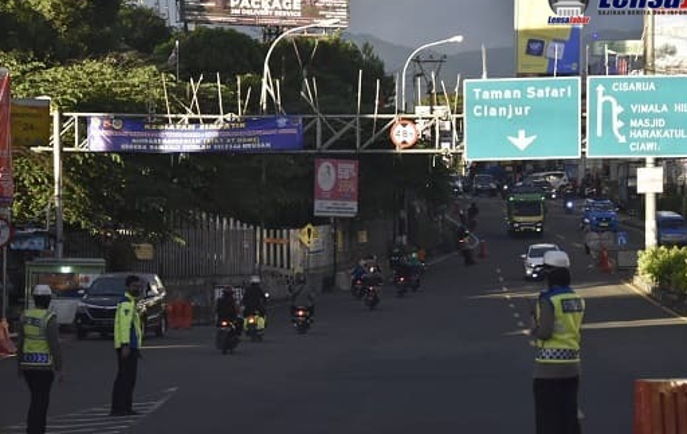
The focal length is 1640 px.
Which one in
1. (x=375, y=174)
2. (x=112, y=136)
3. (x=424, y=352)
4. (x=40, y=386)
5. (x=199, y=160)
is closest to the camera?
(x=40, y=386)

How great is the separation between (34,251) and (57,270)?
7973mm

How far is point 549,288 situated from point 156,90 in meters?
43.5

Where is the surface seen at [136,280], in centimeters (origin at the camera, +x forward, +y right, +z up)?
(2235, -283, -86)

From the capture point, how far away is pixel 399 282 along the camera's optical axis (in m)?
59.7

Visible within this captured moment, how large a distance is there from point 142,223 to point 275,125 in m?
11.7

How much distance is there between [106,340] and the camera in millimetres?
39152

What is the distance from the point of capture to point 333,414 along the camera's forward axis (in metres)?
20.4

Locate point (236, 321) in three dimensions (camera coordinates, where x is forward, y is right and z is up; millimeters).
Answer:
(34208, -2232, -2190)

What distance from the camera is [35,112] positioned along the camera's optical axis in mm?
44066

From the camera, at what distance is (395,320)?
45342 mm

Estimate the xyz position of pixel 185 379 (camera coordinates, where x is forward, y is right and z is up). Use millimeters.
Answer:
(27063, -2610, -2688)

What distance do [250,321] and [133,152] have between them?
10.7 metres

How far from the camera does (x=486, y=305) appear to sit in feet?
170

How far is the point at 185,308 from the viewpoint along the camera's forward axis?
4624 centimetres

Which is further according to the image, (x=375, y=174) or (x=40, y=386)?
(x=375, y=174)

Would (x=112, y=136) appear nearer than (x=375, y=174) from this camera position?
Yes

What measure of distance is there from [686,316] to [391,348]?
14714 millimetres

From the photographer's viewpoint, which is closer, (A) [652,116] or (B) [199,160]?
(A) [652,116]

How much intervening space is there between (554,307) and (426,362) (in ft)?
55.7

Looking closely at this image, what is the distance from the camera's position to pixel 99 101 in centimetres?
5398

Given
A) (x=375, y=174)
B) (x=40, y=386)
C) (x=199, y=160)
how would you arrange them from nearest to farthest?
1. (x=40, y=386)
2. (x=199, y=160)
3. (x=375, y=174)

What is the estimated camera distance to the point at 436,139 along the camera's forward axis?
45764 mm
